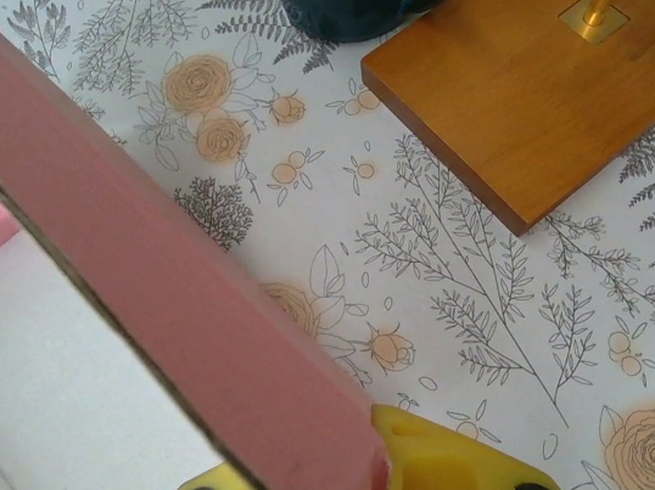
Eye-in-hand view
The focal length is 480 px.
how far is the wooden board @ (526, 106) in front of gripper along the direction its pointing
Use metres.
0.165 metres.
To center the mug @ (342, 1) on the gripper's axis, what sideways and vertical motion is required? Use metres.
Shift 0.007 metres to the left and 0.085 metres up.
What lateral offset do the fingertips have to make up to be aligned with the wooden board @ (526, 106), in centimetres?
I'd say 8.1 centimetres to the right.
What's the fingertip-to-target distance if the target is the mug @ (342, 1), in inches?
Close to 8.5 inches.
